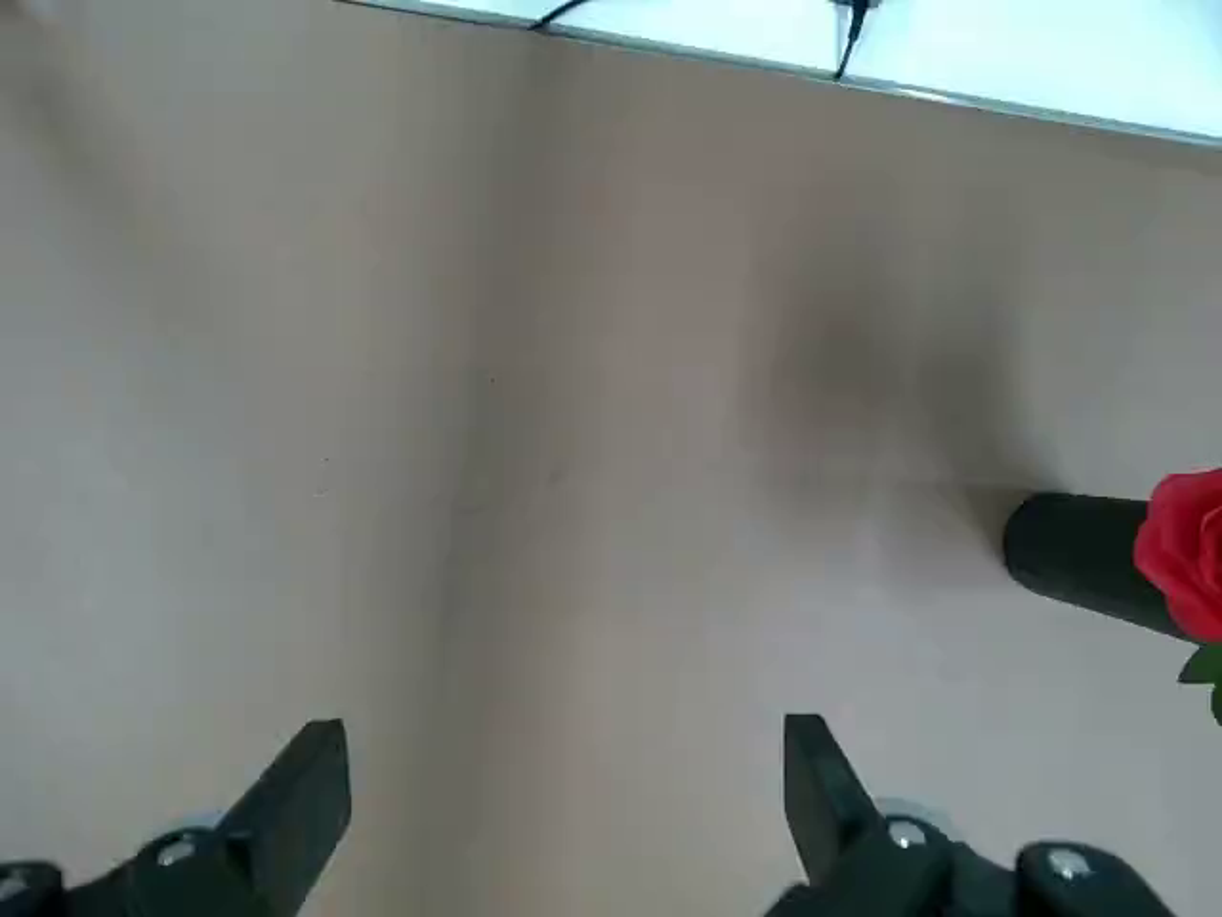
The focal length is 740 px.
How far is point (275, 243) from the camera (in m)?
0.623
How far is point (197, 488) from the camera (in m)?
0.620
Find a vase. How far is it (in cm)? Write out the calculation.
Position in the image: (1066, 543)
Edge pixels: (1092, 611), (1128, 500)
Span in the image = sqrt((1128 - 1092)^2 + (611 - 500)^2) = 117 px
True span ≈ 9.0 cm
Distance from the camera = focal length * true span / span in the image = 740 * 9.0 / 117 = 56.9 cm
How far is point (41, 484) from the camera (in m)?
0.610
